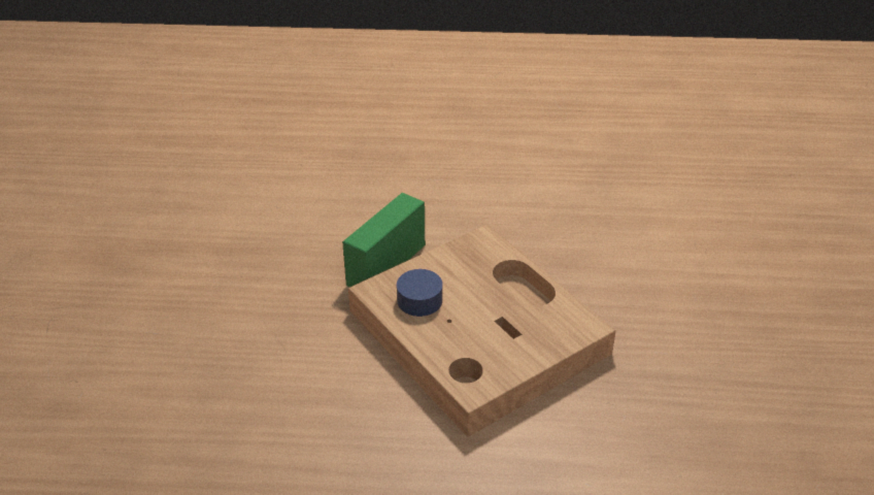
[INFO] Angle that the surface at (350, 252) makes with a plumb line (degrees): 1
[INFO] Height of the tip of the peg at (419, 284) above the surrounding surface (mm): 17
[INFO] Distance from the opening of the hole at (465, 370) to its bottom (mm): 20
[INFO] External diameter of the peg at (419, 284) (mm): 35
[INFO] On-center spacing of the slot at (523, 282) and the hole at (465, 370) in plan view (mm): 106
